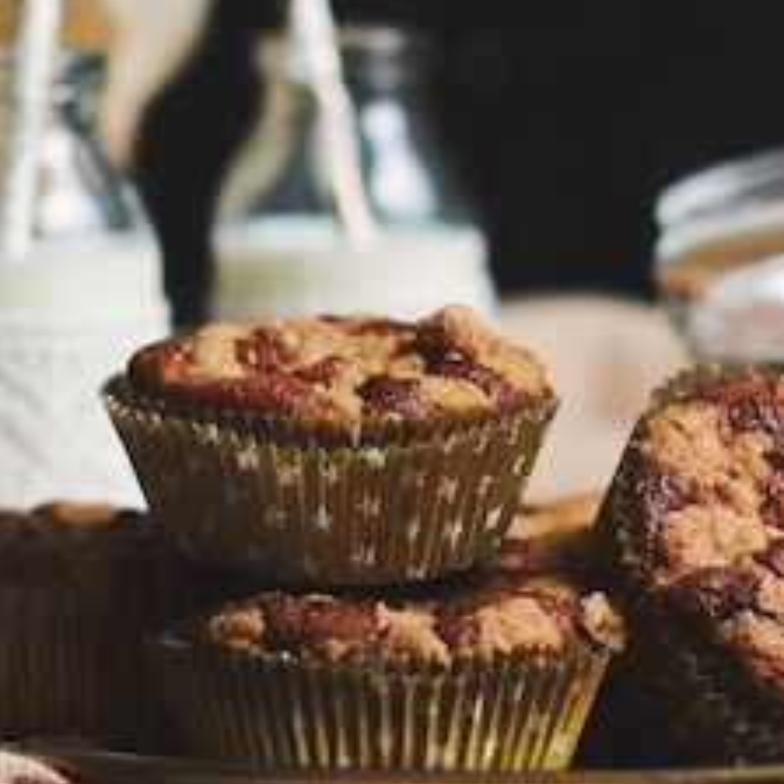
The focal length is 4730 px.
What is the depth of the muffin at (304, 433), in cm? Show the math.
Edge pixels: (112, 424), (558, 401)
True size ≈ 7.2 cm
Size in the image = sqrt((558 - 112)^2 + (424 - 401)^2) = 447 px
Distance from the camera = focal length * true size / size in the image = 4730 * 7.2 / 447 = 76.2 cm
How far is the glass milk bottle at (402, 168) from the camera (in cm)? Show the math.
Edge pixels: (352, 25), (352, 314)
True size ≈ 6.3 cm
Size in the image = 314 - 25 = 289 px
Distance from the camera = focal length * true size / size in the image = 4730 * 6.3 / 289 = 103.1 cm
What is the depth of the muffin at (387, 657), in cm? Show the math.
Edge pixels: (182, 751), (622, 618)
True size ≈ 7.1 cm
Size in the image = sqrt((622 - 182)^2 + (751 - 618)^2) = 460 px
Distance from the camera = focal length * true size / size in the image = 4730 * 7.1 / 460 = 73.0 cm
